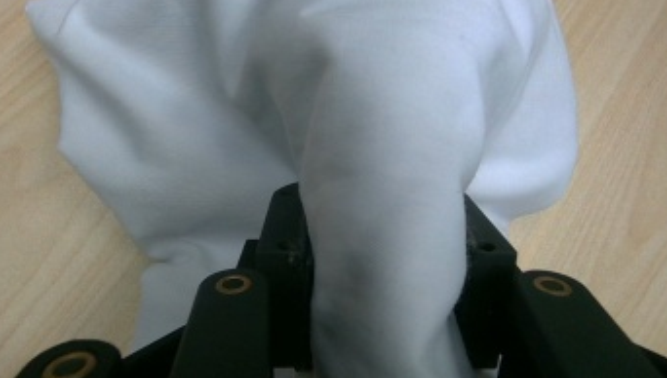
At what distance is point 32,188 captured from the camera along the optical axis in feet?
0.429

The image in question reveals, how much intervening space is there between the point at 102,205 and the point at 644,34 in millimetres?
219

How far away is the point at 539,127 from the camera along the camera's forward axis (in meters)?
0.115

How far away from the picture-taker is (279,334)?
3.02 inches

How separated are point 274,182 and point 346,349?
2.17 inches

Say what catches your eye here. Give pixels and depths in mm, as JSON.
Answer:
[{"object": "white garment", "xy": [385, 199], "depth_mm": 69}]

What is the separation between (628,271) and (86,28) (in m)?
0.193

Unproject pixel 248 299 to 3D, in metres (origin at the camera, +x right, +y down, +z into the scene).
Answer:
(-0.014, 0.018, 0.067)

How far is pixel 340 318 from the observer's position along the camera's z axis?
71mm

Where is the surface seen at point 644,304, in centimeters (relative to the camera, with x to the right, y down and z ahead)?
(11.5, 4.3, 15.6)

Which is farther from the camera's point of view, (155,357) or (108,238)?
(108,238)

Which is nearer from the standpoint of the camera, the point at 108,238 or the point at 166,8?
the point at 166,8

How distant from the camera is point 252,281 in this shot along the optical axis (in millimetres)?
72

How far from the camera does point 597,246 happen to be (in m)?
0.157

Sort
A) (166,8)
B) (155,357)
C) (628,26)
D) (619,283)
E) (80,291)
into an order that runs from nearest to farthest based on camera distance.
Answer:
(155,357)
(166,8)
(80,291)
(619,283)
(628,26)

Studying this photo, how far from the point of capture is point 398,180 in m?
0.069

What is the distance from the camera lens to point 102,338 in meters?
0.127

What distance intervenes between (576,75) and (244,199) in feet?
0.461
